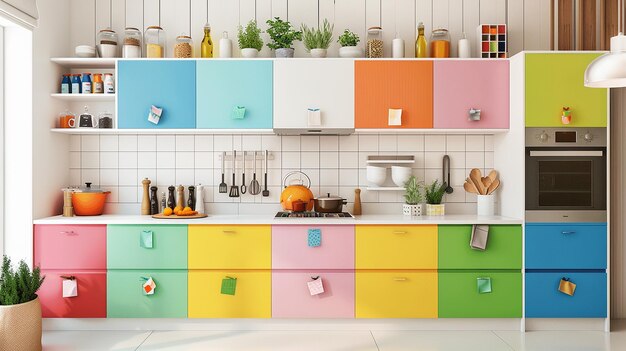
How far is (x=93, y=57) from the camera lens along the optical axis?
161 inches

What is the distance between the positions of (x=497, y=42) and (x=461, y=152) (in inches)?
34.7

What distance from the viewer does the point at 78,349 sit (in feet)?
11.1

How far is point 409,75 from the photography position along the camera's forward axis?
155 inches

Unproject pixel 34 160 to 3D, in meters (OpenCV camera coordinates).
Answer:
(-1.95, -0.11, 3.75)

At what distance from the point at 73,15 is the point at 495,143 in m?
3.52

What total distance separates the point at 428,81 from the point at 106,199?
2.68m

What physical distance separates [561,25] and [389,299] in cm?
248

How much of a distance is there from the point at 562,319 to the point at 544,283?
0.31m

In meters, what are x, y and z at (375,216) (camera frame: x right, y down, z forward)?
(0.48, 0.31, 4.08)

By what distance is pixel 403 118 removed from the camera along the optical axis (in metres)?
3.94

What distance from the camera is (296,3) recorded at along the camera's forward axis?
4305 millimetres

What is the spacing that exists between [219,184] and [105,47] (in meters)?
1.35

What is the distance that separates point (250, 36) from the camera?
405 centimetres

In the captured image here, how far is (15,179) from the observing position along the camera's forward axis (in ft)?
12.3

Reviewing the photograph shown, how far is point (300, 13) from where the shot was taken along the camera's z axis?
14.1 ft

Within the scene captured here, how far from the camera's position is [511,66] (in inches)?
154

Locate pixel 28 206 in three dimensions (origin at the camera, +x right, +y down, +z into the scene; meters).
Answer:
(-1.97, 0.22, 3.72)
